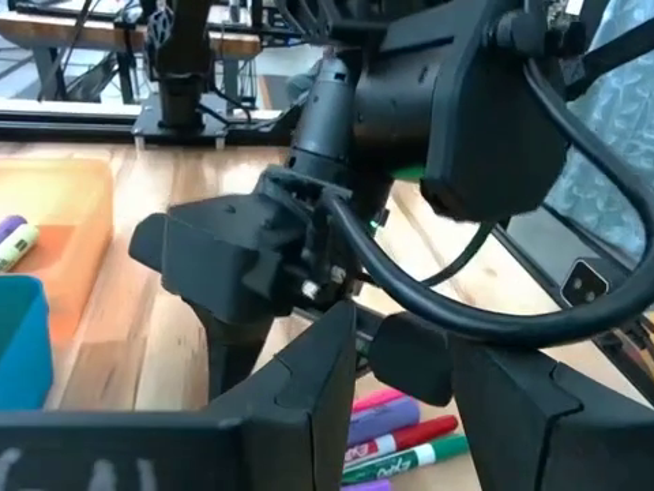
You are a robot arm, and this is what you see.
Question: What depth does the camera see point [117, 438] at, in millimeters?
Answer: 36 mm.

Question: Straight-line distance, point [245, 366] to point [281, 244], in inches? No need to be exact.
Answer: 4 in.

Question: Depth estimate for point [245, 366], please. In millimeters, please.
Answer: 251 mm.

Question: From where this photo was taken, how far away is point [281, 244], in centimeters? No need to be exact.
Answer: 17 cm.

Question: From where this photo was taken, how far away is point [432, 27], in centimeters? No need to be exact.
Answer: 16 cm.

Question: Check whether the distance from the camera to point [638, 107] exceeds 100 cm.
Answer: Yes.

